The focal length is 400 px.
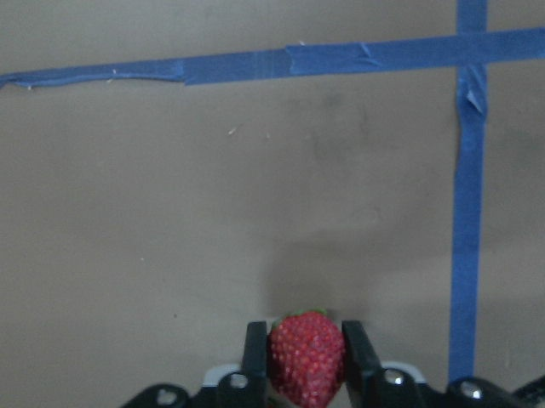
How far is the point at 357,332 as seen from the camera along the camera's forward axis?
14.6 cm

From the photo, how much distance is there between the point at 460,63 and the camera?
0.14 meters

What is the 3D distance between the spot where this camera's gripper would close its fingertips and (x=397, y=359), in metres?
0.04

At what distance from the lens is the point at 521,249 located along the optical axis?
148 mm

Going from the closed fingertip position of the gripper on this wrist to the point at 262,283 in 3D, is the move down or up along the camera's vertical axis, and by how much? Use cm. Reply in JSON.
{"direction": "up", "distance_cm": 2.6}

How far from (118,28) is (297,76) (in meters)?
0.07

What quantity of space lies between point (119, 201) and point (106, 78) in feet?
0.16

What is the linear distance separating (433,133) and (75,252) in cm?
15.0

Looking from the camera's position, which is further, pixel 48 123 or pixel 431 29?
pixel 48 123

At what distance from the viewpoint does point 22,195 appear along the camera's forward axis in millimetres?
163

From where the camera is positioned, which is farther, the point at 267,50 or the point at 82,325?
the point at 82,325

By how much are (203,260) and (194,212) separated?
20 mm

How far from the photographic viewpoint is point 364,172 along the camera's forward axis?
0.485ft

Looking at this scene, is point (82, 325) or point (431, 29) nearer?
point (431, 29)

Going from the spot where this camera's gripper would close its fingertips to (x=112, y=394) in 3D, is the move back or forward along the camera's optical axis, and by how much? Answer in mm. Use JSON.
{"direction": "forward", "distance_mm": 20}

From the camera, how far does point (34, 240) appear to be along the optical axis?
0.547ft

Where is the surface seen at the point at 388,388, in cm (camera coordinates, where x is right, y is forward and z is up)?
(3.2, 10.9, -5.0)

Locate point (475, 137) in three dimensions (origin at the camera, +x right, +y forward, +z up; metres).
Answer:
(0.072, 0.141, 0.024)

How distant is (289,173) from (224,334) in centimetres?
7.4

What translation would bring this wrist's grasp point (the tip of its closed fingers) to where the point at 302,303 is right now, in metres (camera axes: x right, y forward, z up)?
(0.000, 0.001, 0.017)

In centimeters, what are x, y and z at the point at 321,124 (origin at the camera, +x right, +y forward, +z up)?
(1.8, 14.5, 3.0)

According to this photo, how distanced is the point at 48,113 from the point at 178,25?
62 millimetres

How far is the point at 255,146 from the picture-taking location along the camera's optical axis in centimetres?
15.0

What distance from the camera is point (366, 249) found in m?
0.15

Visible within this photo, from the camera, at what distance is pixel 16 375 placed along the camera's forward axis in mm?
183
